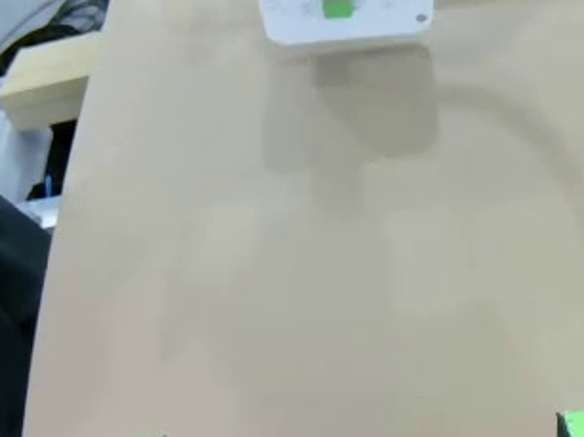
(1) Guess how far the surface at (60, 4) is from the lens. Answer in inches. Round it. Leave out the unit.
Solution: 88
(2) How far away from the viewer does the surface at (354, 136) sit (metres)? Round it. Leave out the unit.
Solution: 0.54
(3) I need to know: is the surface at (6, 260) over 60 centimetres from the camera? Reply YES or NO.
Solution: YES
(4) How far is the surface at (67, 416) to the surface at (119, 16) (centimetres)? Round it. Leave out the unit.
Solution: 40
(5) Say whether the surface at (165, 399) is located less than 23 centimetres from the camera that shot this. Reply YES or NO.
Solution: NO
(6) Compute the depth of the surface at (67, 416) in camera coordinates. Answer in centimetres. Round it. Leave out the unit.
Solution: 46
